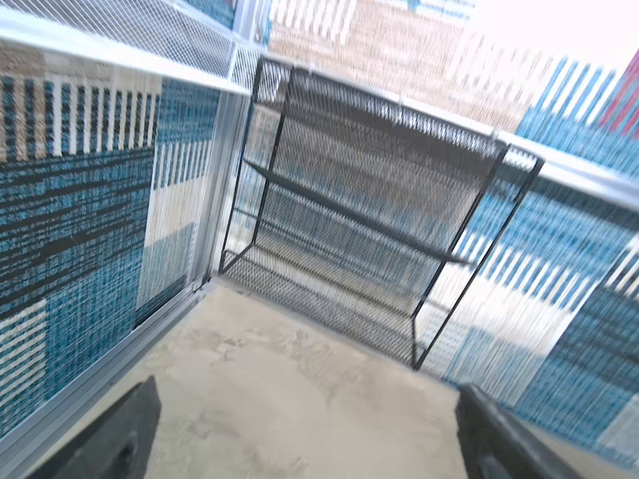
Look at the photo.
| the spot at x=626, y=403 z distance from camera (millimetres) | 552 |
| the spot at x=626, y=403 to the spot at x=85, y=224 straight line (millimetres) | 848 |
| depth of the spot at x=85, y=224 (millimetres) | 330 |
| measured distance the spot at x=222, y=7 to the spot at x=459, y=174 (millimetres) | 406 |
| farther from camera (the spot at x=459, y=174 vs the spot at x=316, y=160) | spot at x=316, y=160 |
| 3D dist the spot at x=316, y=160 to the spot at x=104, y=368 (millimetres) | 417 |
